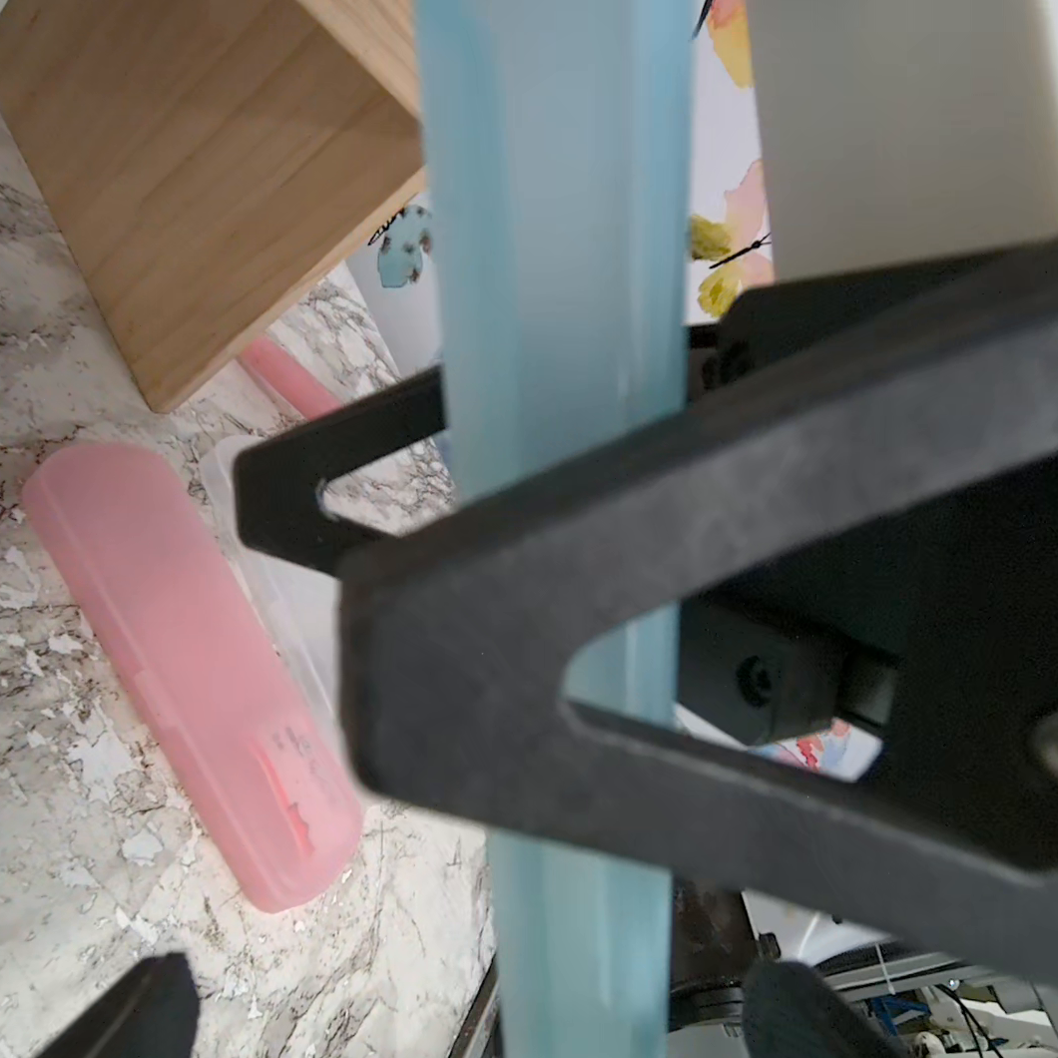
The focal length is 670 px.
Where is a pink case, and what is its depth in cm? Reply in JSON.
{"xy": [187, 665], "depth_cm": 29.8}
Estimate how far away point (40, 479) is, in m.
0.278
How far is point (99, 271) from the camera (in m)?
0.351
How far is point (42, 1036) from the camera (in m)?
0.215
